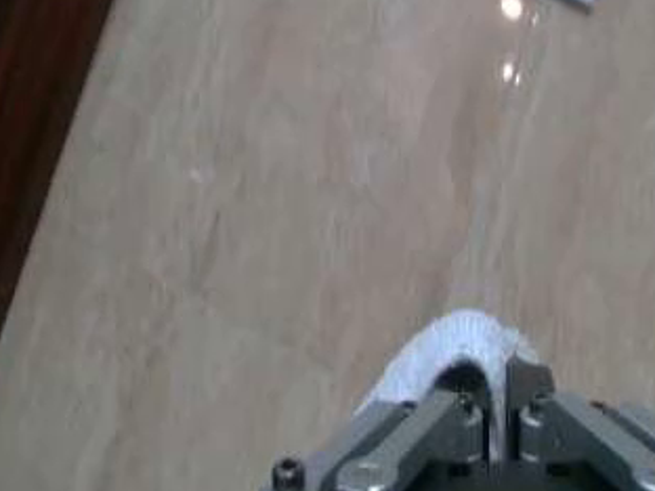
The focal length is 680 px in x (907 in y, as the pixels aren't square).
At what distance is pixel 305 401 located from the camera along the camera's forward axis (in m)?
0.413

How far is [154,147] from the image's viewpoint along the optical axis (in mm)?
441

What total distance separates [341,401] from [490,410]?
0.762 feet

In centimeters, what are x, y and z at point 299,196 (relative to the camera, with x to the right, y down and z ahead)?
(-1.5, -2.3, 41.8)

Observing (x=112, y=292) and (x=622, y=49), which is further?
(x=112, y=292)

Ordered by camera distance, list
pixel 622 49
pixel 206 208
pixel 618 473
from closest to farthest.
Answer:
pixel 618 473 → pixel 622 49 → pixel 206 208

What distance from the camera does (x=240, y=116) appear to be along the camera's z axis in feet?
1.405

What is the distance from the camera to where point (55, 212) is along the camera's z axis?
0.456 m

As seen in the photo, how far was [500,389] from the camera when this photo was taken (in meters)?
0.182

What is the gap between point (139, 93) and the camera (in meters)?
0.445

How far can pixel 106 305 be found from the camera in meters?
0.446

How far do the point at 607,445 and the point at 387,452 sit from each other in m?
0.047

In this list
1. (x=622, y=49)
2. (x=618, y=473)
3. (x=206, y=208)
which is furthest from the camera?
(x=206, y=208)

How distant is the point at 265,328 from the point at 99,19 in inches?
6.85

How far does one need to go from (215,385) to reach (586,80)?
25.6 centimetres

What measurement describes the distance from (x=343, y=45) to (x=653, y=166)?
19.2 centimetres

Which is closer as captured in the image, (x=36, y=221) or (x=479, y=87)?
(x=479, y=87)

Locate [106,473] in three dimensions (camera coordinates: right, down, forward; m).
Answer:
(-0.126, 0.098, 0.442)

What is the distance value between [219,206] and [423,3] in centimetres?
15.3

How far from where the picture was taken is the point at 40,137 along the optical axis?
0.435 meters

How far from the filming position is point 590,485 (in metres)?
0.136

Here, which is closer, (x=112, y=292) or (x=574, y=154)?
(x=574, y=154)

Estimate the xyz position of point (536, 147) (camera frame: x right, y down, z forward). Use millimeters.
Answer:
(121, -42, 383)
